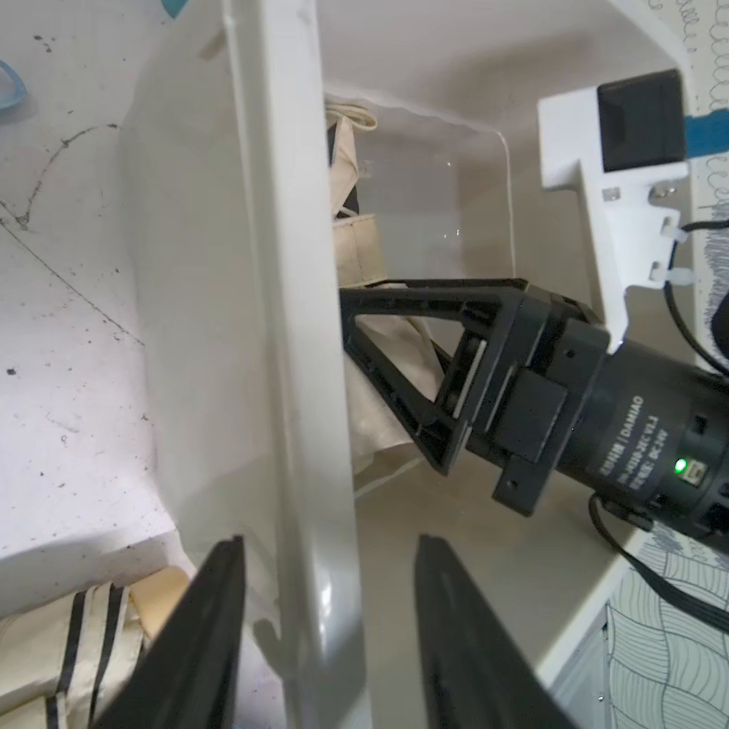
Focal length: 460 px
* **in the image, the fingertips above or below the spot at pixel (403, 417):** below
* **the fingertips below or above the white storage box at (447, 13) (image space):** below
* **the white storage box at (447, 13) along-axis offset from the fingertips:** 0.13 meters
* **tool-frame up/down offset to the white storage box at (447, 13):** 0.10 meters up
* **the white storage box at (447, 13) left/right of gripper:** right
